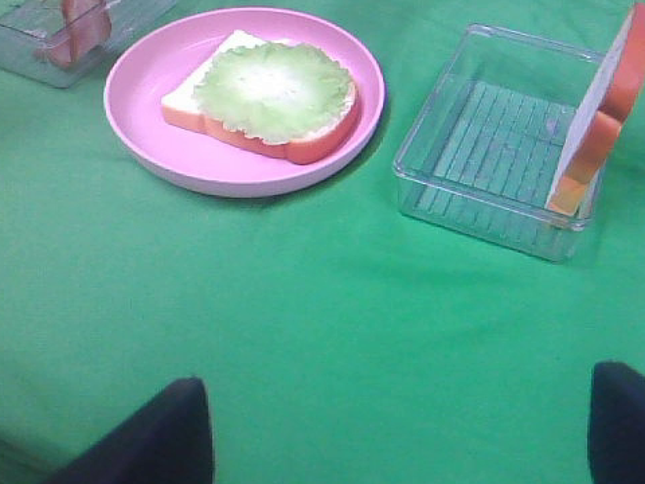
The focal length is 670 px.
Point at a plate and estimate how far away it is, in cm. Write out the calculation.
Pixel: (195, 162)
Edges: (105, 102), (383, 102)
Size in pixels = 383 − 105 = 278 px
Real size ≈ 20.2 cm
Distance = focal length × real size / size in pixels = 670 × 20.2 / 278 = 48.7 cm
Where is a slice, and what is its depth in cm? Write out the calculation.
Pixel: (273, 98)
Edges: (195, 70), (355, 123)
Size in pixels = √((355 − 195)² + (123 − 70)²) = 169 px
Real size ≈ 13.3 cm
Distance = focal length × real size / size in pixels = 670 × 13.3 / 169 = 52.7 cm
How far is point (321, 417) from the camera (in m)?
0.369
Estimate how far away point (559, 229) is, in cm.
43.0
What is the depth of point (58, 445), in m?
0.353
